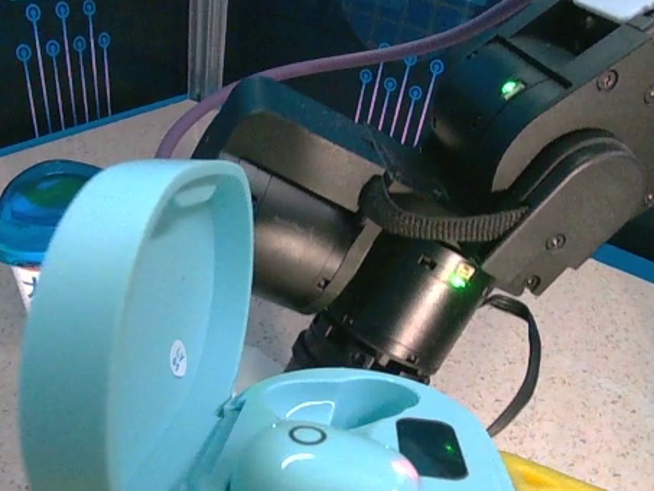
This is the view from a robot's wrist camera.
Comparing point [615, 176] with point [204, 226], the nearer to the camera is point [204, 226].
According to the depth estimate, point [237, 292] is 94 millimeters from the camera.
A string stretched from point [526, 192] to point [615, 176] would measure 26 millimeters.
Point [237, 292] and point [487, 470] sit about 48 millimeters from each other.
